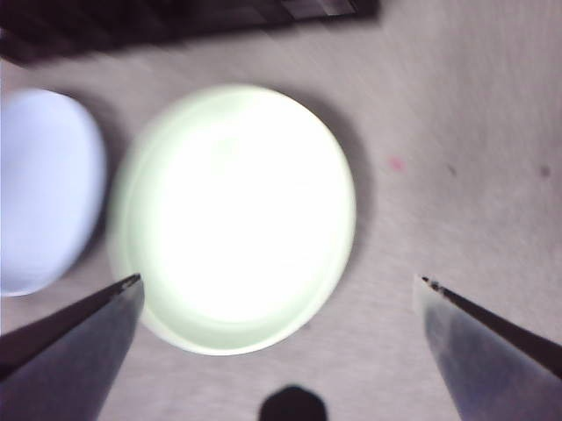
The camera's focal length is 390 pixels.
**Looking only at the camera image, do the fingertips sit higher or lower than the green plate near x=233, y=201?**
lower

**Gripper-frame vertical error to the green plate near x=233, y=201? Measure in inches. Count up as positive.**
-1.5

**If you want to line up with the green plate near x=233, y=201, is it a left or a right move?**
left

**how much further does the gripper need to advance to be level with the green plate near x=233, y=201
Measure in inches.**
7.4

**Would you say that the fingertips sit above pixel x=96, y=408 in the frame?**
yes

